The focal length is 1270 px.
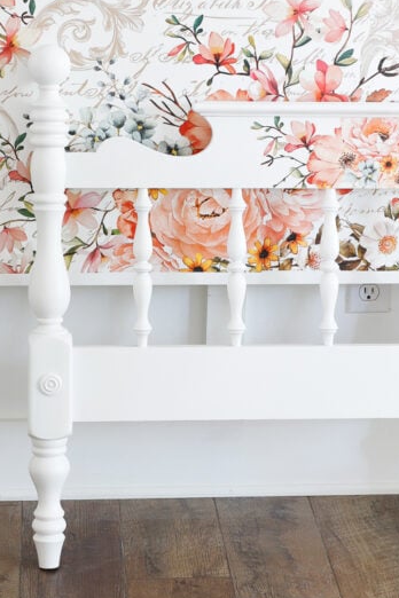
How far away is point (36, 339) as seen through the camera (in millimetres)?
1860

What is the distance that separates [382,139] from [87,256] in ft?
1.69

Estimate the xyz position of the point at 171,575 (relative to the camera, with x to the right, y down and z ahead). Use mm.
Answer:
(-42, 419, 1970)

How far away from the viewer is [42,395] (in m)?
1.88

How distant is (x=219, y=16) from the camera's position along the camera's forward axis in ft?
6.60

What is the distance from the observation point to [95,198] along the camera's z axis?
2.05 meters

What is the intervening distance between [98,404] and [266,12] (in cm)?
68

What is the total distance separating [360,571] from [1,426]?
65 cm

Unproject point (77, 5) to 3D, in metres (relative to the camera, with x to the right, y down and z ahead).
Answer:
(-0.19, -0.46, 1.98)

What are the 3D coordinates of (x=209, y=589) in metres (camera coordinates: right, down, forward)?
(0.01, 0.43, 1.93)

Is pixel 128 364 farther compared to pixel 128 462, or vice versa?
pixel 128 462

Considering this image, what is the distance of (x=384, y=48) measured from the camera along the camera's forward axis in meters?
2.04

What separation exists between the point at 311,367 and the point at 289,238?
0.86 ft

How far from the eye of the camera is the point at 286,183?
1924 mm

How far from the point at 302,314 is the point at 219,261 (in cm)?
21

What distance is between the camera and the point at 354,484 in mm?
2271

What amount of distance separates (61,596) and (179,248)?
572mm

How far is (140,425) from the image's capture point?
87.5 inches

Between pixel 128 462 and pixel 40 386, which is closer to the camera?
pixel 40 386

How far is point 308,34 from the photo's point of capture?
6.66 ft
